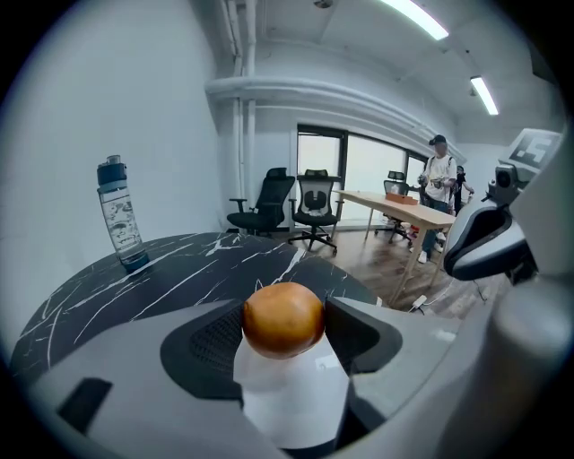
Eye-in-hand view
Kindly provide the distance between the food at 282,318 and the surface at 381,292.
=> 57.4 inches.
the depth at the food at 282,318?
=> 2.8 inches.
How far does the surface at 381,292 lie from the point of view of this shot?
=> 42.3 inches.
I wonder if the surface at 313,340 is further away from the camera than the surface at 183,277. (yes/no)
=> No.
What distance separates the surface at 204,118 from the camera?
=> 44.6 inches.
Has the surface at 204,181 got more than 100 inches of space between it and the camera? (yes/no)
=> No.
